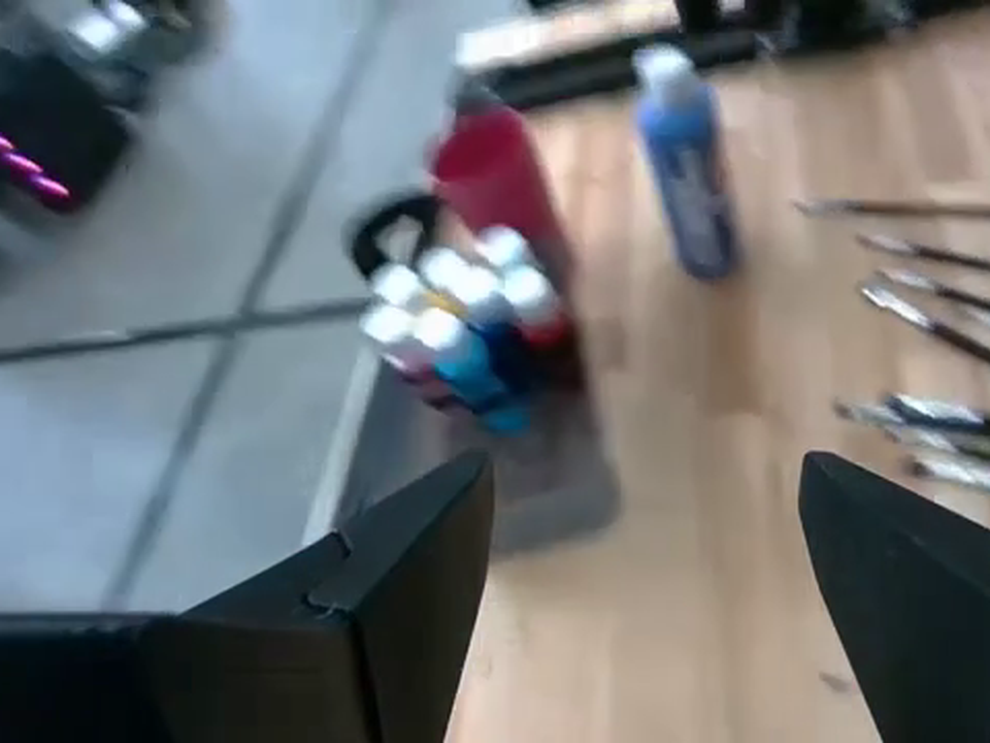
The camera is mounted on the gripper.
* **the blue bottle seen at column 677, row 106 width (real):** 4.2 cm.
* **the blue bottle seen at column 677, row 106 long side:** 16.3 cm.
